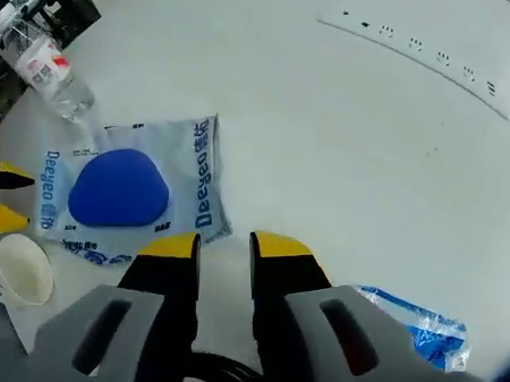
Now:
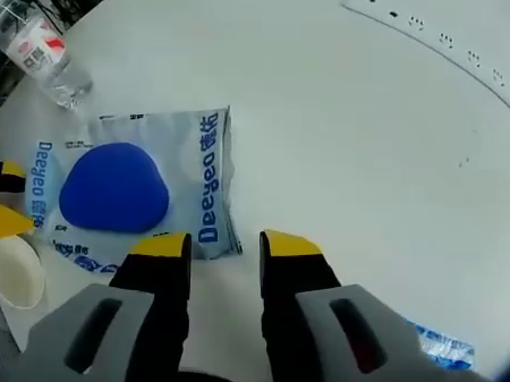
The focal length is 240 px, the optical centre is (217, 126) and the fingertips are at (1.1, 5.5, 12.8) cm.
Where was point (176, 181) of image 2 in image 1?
[174, 179]
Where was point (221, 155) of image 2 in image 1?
[212, 154]
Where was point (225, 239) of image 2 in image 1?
[218, 222]
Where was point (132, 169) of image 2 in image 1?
[134, 171]
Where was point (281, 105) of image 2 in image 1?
[262, 111]
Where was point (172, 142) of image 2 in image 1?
[170, 146]
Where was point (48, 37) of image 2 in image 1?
[55, 56]
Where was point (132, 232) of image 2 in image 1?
[135, 226]
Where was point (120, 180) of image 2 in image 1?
[125, 181]
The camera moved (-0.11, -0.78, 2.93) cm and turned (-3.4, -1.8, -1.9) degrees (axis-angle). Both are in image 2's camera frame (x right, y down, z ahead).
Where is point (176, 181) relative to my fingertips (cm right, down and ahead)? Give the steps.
In image 1: (174, 179)
Lens distortion: small
Corrected for the turn = (174, 179) rotated by (3.4, 1.8, 1.9) degrees = (181, 163)
Shift in y = 163 - 181 = -18 px
Pixels from centre = 163 - 126 = 37 px
Depth = (focal length * move down - pixels from centre * move ahead) / shift = (240 * (-0.78) - 37 * 2.93) / (-18) = (-187.2 - 108.41) / (-18) = -295.61 / (-18) = 16.4 cm
Right of the camera ≈ -2.9 cm
Down from the camera ≈ 3.9 cm
Offset = (right, down, depth) - fingertips = (-2.9, 3.9, 16.4) - (1.1, 5.5, 12.8) = (-4.0, -1.6, 3.6) cm
Between the fingers? no
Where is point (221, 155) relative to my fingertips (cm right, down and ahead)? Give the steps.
In image 1: (212, 154)
Lens distortion: small
Corrected for the turn = (212, 154) rotated by (3.4, 1.8, 1.9) degrees = (219, 140)
Shift in y = 140 - 155 = -15 px
Pixels from centre = 140 - 126 = 14 px
Depth = (focal length * move down - pixels from centre * move ahead) / shift = (240 * (-0.78) - 14 * 2.93) / (-15) = (-187.2 - 41.02) / (-15) = -228.22 / (-15) = 15.2 cm
Right of the camera = (x - centre x) * depth / focal length = (221 - 217) * 15.2 / 240 = 0.3 cm
Down from the camera = (y - centre y) * depth / focal length = (155 - 126) * 15.2 / 240 = 1.8 cm
Offset = (right, down, depth) - fingertips = (0.3, 1.8, 15.2) - (1.1, 5.5, 12.8) = (-0.8, -3.7, 2.4) cm
Between the fingers? no
